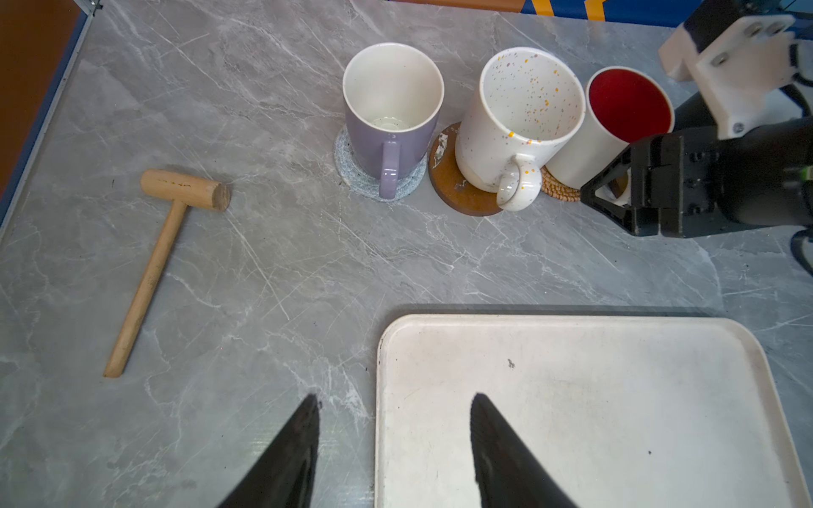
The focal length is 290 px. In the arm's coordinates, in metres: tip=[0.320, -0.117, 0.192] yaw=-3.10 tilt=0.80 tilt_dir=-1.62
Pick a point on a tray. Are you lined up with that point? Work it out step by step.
Tray: at (381, 352)
Going straight down, the gripper lands at: (379, 374)
Offset right in the image: about 0.002 m
Offset up in the image: about 0.017 m
Image right, in the arm's axes = (cos(yaw), sin(yaw)) = (cos(-3.10), sin(-3.10)) = (-0.999, -0.042)
Image up, in the arm's axes = (-sin(yaw), cos(yaw)) = (0.042, -0.999)
Move = offset right * image right + offset up * image up = 0.002 * (-0.999, -0.042) + 0.017 * (0.042, -0.999) = (-0.001, -0.017) m
New position = tip + move = (0.320, -0.117) + (-0.001, -0.017) = (0.319, -0.134) m
Distance to move = sqrt((-0.001)^2 + (-0.017)^2) = 0.017 m
Lined up (within 0.02 m)? 0.017 < 0.02, so yes
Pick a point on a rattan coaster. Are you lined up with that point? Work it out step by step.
Rattan coaster: at (559, 189)
Going straight down, the gripper lands at: (379, 374)
Offset right in the image: about 0.202 m
Offset up in the image: about 0.182 m
Image right, in the arm's axes = (cos(yaw), sin(yaw)) = (cos(-3.10), sin(-3.10)) = (-0.999, -0.042)
Image up, in the arm's axes = (-sin(yaw), cos(yaw)) = (0.042, -0.999)
Move = offset right * image right + offset up * image up = 0.202 * (-0.999, -0.042) + 0.182 * (0.042, -0.999) = (-0.194, -0.190) m
New position = tip + move = (0.320, -0.117) + (-0.194, -0.190) = (0.126, -0.307) m
Distance to move = sqrt((-0.194)^2 + (-0.190)^2) = 0.272 m
Lined up (within 0.02 m)? 0.272 >= 0.02, so no
